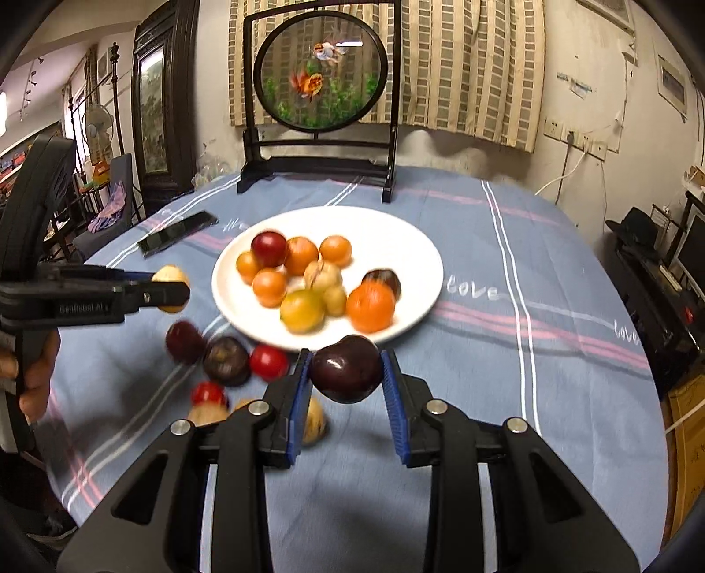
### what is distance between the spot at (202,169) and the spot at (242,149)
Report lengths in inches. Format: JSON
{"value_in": 11.9}

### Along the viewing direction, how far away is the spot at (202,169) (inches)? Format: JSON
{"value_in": 54.2}

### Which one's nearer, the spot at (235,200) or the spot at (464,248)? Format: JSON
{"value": "spot at (464,248)"}

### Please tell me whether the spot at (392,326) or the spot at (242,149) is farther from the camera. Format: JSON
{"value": "spot at (242,149)"}

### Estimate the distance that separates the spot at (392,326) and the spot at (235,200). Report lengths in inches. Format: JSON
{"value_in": 18.6}

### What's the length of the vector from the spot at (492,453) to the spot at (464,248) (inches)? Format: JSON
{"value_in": 13.5}

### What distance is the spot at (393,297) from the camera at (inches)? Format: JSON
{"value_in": 9.2}

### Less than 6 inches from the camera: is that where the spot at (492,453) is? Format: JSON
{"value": true}

